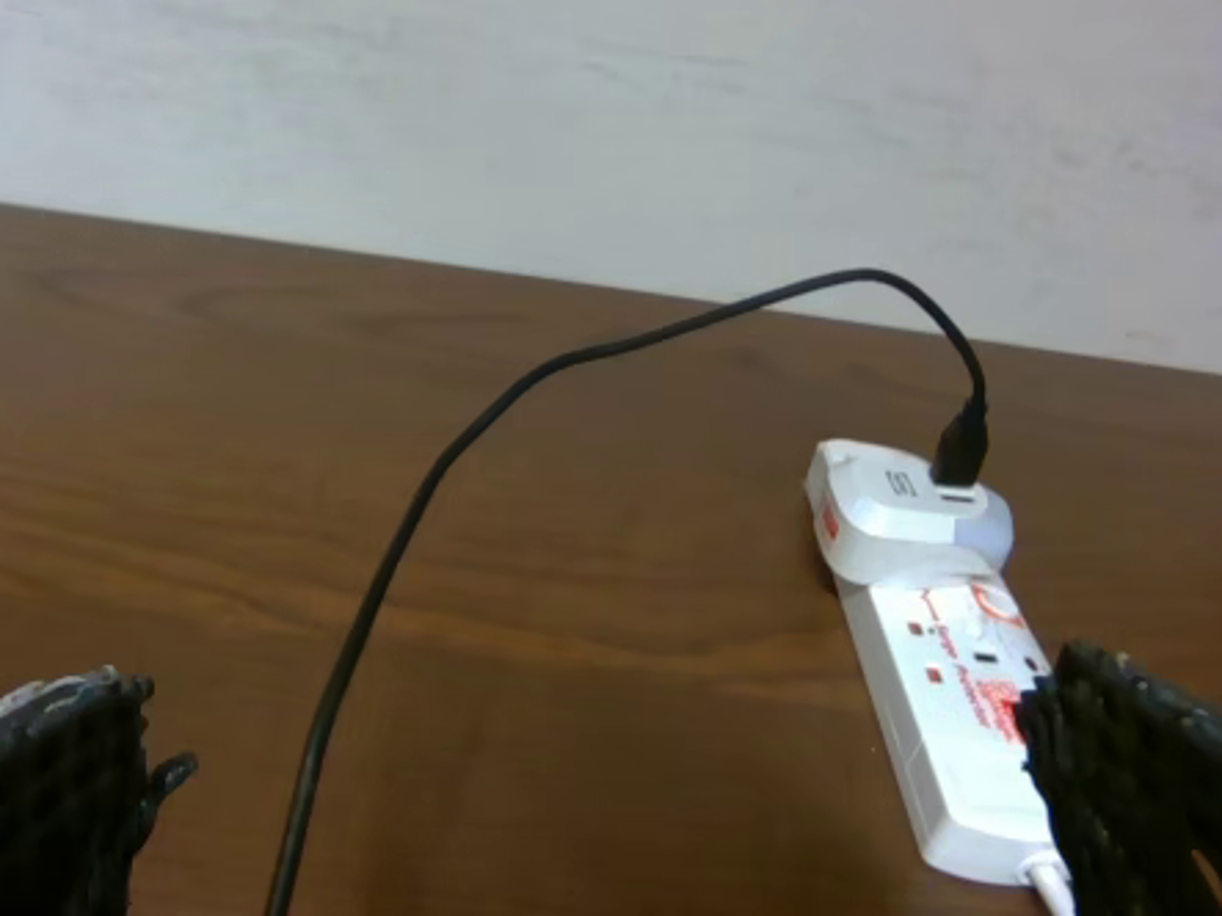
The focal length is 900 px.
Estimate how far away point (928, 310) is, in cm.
59.7
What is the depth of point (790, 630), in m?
0.352
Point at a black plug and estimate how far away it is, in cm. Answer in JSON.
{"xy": [964, 448], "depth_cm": 33.8}
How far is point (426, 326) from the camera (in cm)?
53.7
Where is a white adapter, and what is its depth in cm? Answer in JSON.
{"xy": [914, 533], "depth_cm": 33.2}
